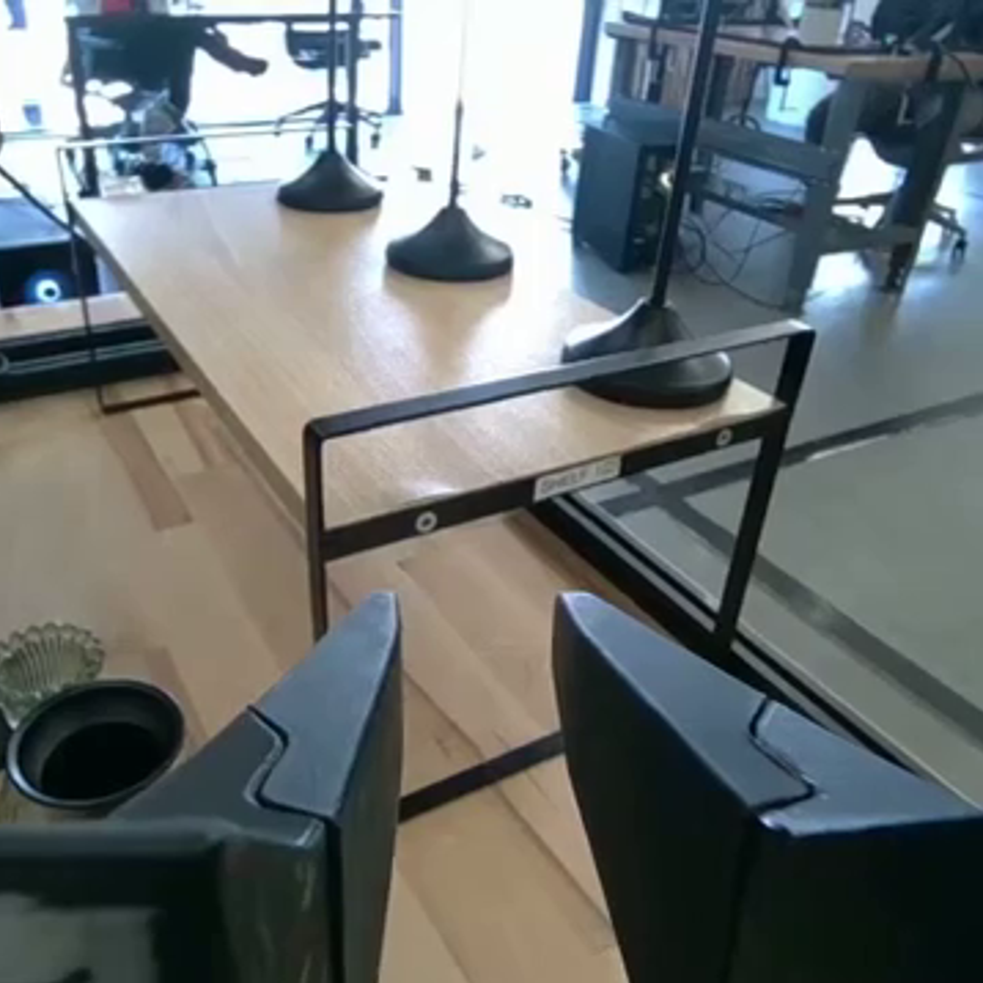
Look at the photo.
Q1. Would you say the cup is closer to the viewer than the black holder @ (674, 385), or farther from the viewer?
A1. Closer

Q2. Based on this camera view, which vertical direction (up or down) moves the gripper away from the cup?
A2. Up

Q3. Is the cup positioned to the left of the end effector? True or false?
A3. True

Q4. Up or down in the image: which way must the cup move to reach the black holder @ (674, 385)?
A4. Up

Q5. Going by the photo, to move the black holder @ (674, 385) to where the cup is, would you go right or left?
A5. Left

